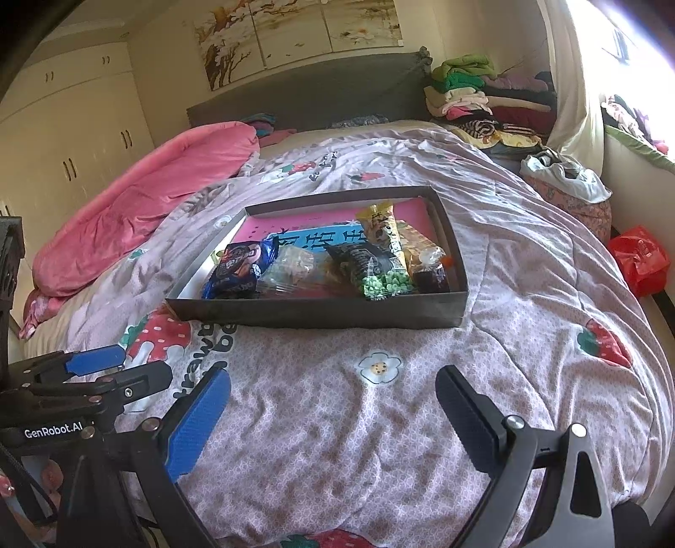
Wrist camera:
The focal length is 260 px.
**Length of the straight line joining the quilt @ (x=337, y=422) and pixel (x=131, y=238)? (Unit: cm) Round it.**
approx 74cm

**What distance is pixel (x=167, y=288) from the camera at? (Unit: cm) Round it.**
That's 32cm.

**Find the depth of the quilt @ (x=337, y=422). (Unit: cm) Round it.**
About 16cm from the camera.

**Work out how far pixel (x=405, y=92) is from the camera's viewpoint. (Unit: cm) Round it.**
148cm, roughly.

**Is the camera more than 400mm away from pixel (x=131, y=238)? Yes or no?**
yes

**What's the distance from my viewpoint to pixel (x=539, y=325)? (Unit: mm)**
It's roughly 169mm from the lens.

